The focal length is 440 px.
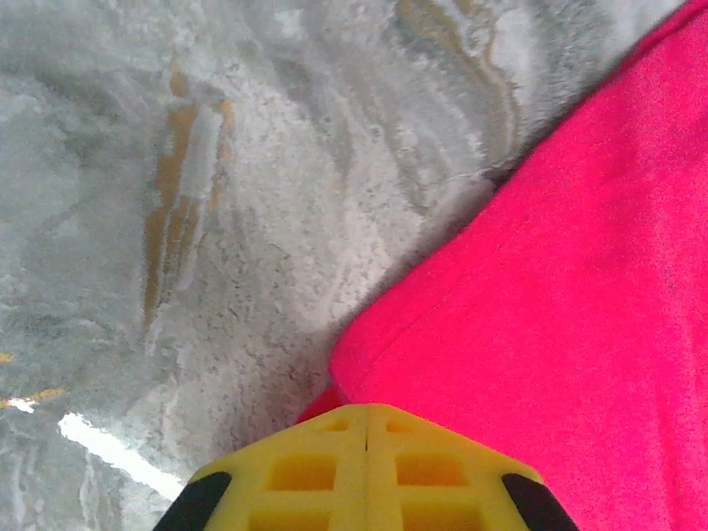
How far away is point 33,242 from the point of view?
85 millimetres

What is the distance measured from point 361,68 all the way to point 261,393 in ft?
0.28

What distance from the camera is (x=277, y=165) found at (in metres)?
0.10

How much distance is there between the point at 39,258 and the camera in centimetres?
8.6

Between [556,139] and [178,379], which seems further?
[556,139]

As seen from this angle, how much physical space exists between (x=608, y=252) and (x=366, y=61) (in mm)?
102

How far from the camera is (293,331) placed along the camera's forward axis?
0.371 ft

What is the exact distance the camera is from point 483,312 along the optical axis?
13.3cm

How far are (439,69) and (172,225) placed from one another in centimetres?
7.6

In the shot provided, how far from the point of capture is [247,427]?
0.378 feet

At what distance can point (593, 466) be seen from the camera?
161 millimetres

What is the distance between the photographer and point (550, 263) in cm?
13.8

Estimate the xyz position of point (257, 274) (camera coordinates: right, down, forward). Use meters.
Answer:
(-0.025, 0.002, 0.105)

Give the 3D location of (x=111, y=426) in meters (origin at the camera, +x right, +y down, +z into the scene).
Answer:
(-0.058, 0.037, 0.100)

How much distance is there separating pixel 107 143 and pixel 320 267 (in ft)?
0.18

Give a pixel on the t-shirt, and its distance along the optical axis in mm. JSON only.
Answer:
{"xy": [553, 310], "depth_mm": 142}

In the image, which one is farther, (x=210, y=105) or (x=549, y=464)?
(x=549, y=464)

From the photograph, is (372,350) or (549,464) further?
(549,464)
